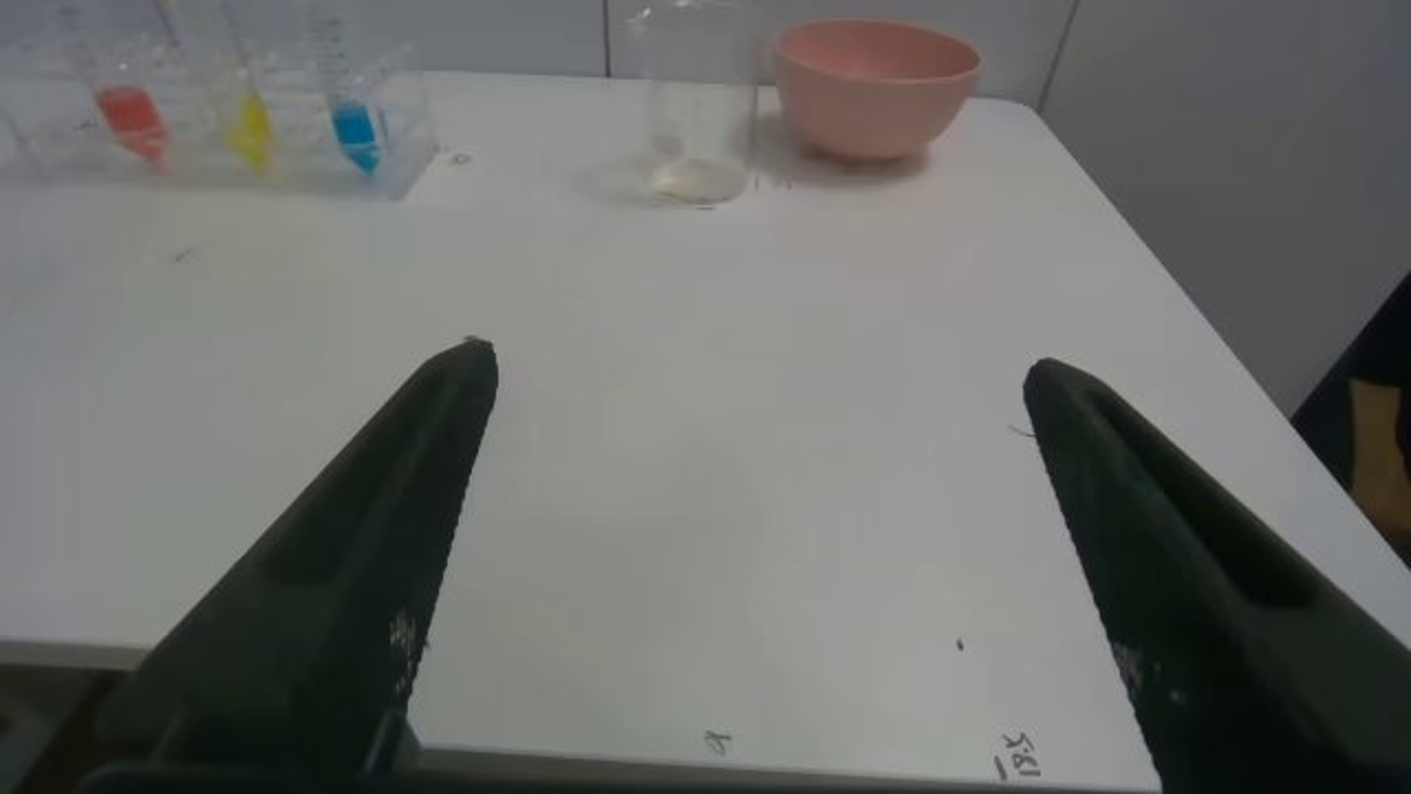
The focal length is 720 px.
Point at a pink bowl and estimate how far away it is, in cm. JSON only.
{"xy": [878, 62], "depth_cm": 57.0}
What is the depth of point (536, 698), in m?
0.224
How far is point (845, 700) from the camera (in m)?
0.227
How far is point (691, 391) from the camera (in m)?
0.337
